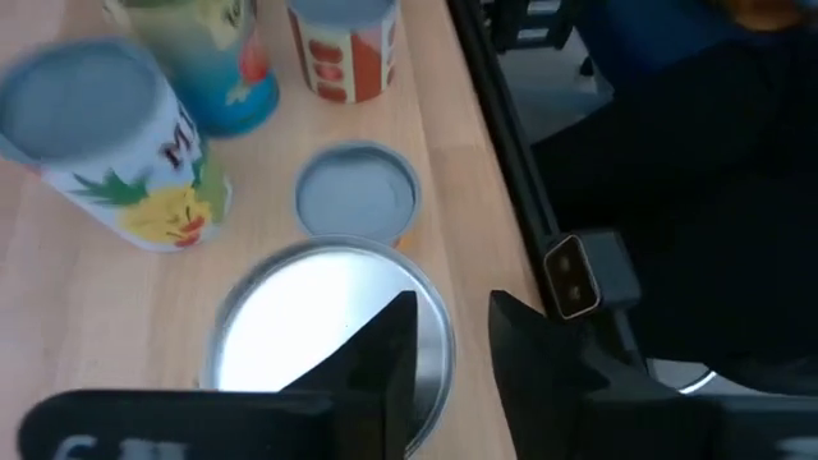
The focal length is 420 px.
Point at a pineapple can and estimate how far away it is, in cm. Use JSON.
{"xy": [111, 146], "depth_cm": 15.0}
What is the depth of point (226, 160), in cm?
24.8
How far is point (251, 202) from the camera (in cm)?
23.8
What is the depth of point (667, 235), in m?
0.46
